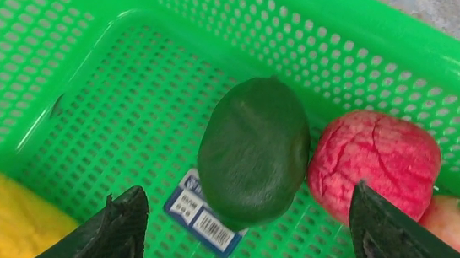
The distance from the camera to the dark green fruit at pixel (252, 157) is 17.0 cm.
Along the camera's viewing axis, the red fruit at pixel (375, 147) is 16.3 cm out.
The breadth of the dark green fruit at pixel (252, 157) is about 6.2 cm.
